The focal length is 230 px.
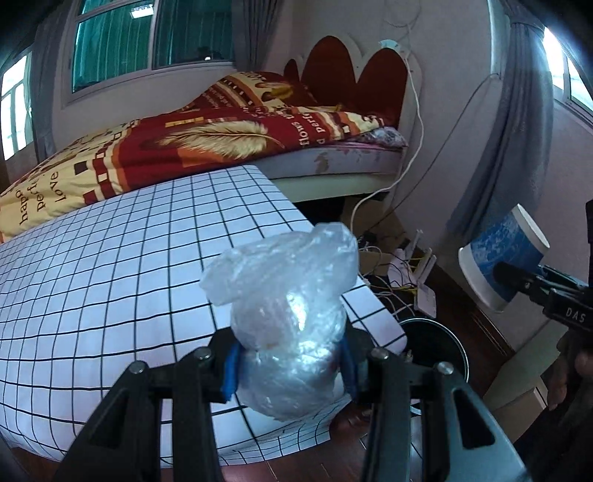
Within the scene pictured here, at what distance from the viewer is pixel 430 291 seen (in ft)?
2.664

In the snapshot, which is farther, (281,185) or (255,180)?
(281,185)

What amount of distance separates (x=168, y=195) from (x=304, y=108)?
84.1 cm

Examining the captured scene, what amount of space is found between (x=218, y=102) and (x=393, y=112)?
3.615 ft

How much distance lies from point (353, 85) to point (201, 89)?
51.10 inches

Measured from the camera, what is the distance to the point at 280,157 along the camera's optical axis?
0.640 m

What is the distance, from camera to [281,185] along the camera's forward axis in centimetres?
71.8

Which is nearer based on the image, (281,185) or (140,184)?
(140,184)

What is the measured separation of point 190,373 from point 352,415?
2.033 feet

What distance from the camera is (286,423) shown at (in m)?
0.157

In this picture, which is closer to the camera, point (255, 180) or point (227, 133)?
point (255, 180)

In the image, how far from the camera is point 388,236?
0.920 metres

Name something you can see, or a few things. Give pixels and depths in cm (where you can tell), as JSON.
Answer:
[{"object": "grid-patterned table", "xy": [111, 274], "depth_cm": 24.7}, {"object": "crumpled clear plastic bag", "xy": [289, 308]}, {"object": "bin", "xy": [437, 345], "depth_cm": 45.4}, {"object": "cup", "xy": [499, 257]}]

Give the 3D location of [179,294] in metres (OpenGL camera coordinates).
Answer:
(-0.126, -0.048, -0.236)

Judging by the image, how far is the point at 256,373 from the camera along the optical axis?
0.258ft

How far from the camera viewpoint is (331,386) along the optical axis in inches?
3.37

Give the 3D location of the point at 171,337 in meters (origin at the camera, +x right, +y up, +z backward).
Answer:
(-0.118, -0.084, -0.193)

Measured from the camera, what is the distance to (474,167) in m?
0.602
